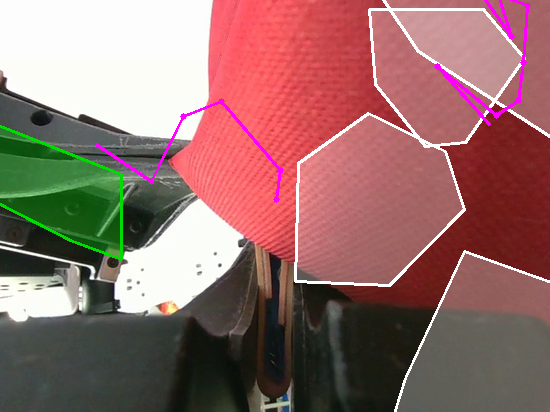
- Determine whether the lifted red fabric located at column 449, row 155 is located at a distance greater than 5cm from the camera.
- Yes
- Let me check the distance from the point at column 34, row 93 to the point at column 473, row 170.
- ~74.2cm
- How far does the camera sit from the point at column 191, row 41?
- The camera is 62.3cm from the point at column 191, row 41.
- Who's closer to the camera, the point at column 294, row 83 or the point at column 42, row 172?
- The point at column 294, row 83 sits closer.
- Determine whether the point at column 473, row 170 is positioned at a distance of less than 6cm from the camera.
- No
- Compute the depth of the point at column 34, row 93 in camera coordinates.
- About 63.4cm from the camera.
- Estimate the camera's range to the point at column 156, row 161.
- 14.1cm or so.
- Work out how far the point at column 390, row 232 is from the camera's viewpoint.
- It's about 9.4cm away.
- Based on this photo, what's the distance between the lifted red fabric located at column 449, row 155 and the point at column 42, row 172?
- The distance is about 14.8cm.
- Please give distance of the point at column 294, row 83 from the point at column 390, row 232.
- About 4.5cm apart.
